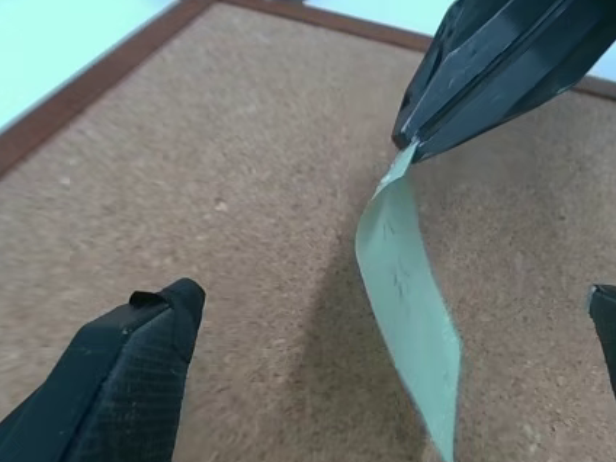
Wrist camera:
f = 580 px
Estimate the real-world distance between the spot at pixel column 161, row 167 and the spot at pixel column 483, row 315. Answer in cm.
13.2 cm
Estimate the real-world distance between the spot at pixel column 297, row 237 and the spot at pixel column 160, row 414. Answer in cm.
12.3 cm
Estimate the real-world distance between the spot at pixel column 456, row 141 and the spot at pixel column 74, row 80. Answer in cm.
20.7 cm
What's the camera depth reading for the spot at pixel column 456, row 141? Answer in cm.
11.1 cm
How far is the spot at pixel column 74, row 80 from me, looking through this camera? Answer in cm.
26.4 cm
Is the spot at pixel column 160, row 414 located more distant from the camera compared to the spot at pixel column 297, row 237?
nope
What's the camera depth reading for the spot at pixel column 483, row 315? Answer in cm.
18.3 cm
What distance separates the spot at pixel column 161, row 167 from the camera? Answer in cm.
22.6 cm
